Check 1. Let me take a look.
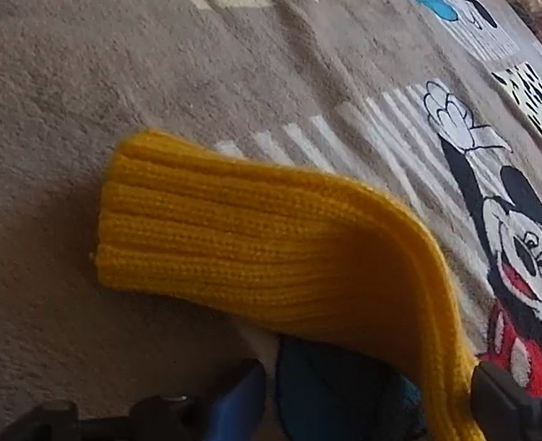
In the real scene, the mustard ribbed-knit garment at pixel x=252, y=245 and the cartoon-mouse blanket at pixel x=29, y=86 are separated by 9.9 cm, point to point.
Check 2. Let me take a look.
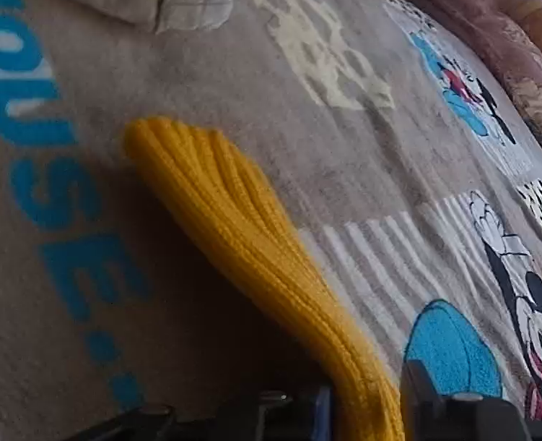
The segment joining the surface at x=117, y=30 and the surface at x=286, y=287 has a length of 14.4 cm.
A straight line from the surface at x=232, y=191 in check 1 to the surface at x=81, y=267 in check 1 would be 4.9 cm long.
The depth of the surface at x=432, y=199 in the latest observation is 37.4 cm.
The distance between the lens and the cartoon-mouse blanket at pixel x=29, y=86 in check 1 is 16.9 cm.
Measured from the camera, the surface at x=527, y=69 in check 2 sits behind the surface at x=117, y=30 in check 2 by 93.5 cm.
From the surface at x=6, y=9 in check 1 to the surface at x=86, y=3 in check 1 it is 3.9 cm.
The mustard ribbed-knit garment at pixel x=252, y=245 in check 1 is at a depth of 14.3 cm.
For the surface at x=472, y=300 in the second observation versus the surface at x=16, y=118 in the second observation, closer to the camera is the surface at x=16, y=118 in the second observation.
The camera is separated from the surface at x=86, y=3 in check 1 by 20.9 cm.
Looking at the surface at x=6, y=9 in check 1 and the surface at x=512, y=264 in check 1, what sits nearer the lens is the surface at x=6, y=9 in check 1.
